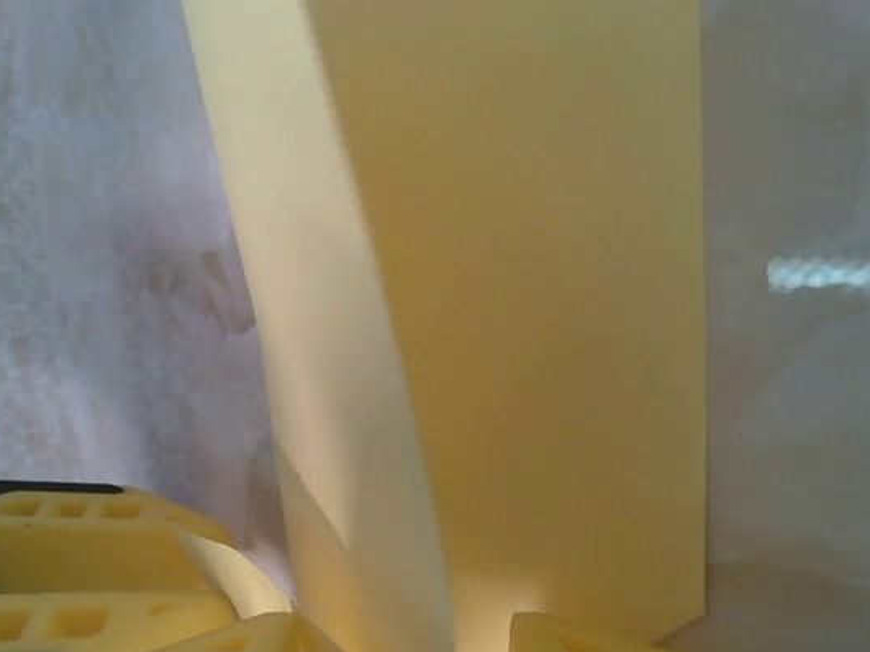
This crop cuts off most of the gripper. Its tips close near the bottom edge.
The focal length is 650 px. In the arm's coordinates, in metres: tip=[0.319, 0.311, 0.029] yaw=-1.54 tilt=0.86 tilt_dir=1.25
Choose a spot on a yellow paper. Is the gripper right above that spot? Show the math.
Yellow paper: pixel (461, 179)
Going straight down, the gripper lands at: (406, 643)
Offset right in the picture ≈ 0.016 m
Offset up in the picture ≈ 0.062 m
Picture right, in the arm's axes = (cos(yaw), sin(yaw)) = (cos(-1.54), sin(-1.54)) = (0.031, -1.000)
Picture up, in the arm's axes = (-sin(yaw), cos(yaw)) = (1.000, 0.031)
Move = offset right · picture right + offset up · picture up = 0.016 · (0.031, -1.000) + 0.062 · (1.000, 0.031) = (0.062, -0.014) m
New position = tip + move = (0.319, 0.311) + (0.062, -0.014) = (0.381, 0.297) m
Distance to move = √(0.062² + (-0.014)²) = 0.064 m
Lined up (within 0.02 m)? 0.064 ≥ 0.02, so no
